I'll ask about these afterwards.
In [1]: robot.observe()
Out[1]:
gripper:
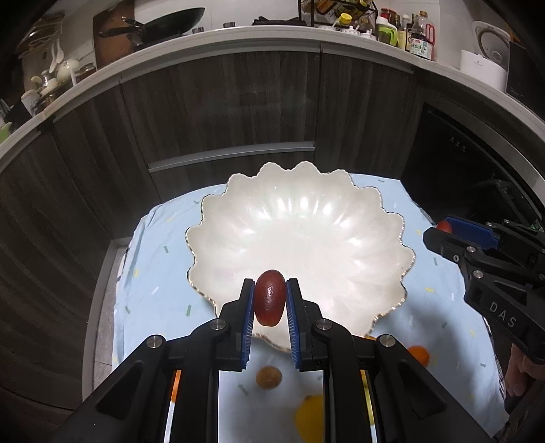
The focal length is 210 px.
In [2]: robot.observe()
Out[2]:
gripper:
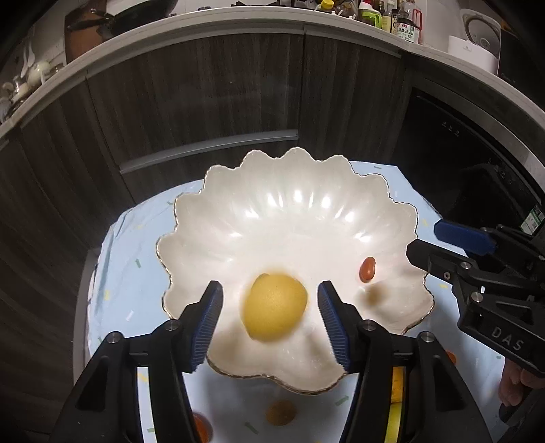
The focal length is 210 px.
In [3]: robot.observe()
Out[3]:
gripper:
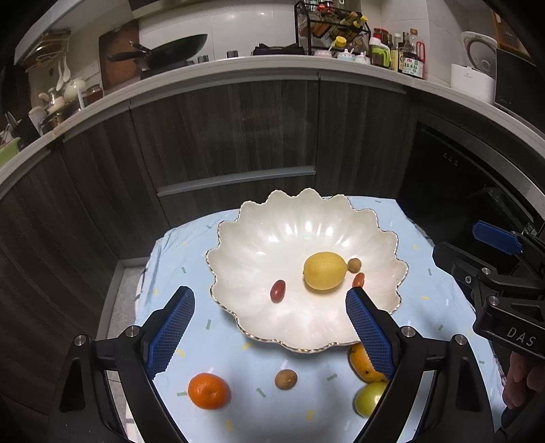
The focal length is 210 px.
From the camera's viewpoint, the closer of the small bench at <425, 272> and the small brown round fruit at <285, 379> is the small brown round fruit.
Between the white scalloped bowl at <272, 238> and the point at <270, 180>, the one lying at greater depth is the point at <270, 180>.
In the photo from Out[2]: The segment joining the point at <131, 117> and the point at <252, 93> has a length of 13.4 inches.
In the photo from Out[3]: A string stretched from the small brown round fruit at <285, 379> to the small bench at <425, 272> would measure 11.7 inches.
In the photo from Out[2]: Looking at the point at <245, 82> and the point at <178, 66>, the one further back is the point at <245, 82>.
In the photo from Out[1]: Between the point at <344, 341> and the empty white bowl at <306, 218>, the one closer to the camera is the point at <344, 341>.
